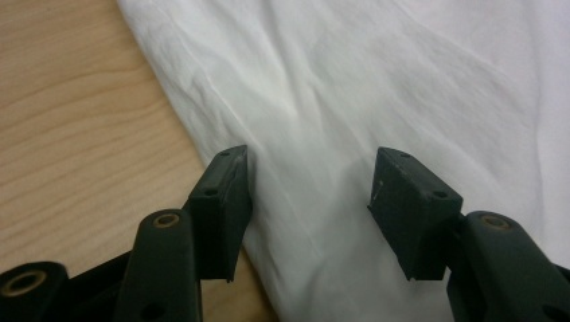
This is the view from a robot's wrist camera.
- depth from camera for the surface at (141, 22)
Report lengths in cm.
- 15.0 cm.
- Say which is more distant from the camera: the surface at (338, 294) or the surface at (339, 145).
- The surface at (339, 145).
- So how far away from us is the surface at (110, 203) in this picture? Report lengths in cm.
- 11.7 cm.
